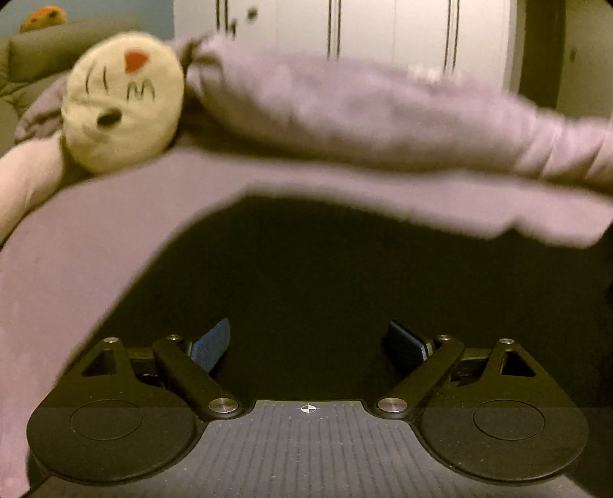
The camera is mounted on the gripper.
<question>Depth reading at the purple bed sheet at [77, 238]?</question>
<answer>It's 27.9 centimetres away.</answer>
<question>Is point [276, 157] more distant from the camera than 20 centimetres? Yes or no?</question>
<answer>yes</answer>
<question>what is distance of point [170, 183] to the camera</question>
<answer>I'd estimate 38.6 centimetres.</answer>
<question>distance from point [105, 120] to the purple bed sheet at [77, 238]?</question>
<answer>25.8 centimetres</answer>
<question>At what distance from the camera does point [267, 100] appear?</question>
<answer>Maybe 39.4 centimetres.</answer>
